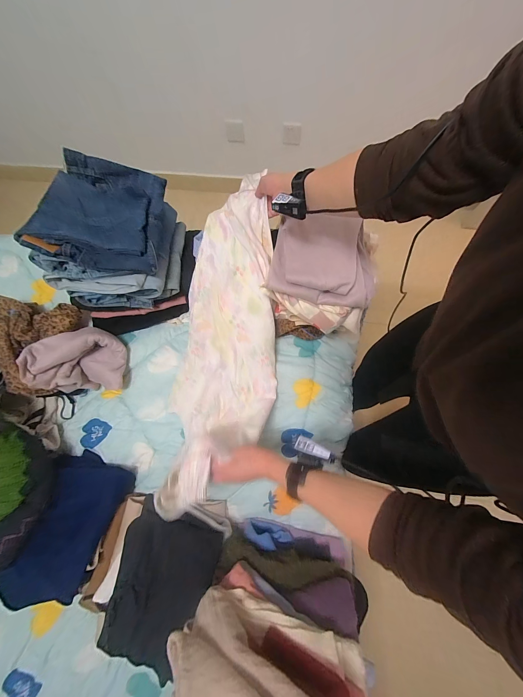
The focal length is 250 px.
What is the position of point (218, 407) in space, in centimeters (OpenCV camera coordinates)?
(-11.9, 16.4, 70.4)

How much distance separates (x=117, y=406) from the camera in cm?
73.8

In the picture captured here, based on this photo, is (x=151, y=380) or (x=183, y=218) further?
(x=183, y=218)

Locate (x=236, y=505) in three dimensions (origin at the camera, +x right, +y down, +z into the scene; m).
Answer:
(-0.068, 0.421, 0.678)

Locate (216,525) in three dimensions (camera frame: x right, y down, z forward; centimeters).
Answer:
(-10.7, 42.0, 60.1)

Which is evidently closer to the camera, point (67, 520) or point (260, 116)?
point (67, 520)

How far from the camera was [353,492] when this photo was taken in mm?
364

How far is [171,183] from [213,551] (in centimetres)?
171.5

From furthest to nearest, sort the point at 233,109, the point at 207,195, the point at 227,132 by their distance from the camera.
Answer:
1. the point at 207,195
2. the point at 227,132
3. the point at 233,109

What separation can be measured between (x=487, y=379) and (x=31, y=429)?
3.098ft

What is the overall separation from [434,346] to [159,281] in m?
0.603

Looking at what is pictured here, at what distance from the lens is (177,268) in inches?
27.67

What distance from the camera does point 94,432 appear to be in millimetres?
712

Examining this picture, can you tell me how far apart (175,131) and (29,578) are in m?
1.623

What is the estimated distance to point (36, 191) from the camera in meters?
1.670

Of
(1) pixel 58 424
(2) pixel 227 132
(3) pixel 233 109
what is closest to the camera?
(1) pixel 58 424

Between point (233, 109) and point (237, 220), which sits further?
point (233, 109)

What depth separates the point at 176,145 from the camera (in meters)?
1.250

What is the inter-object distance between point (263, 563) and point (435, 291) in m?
1.435

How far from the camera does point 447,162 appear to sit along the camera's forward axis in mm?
247

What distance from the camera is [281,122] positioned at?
1.126 meters

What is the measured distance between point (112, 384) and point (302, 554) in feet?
2.076

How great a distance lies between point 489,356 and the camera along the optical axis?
0.203 m
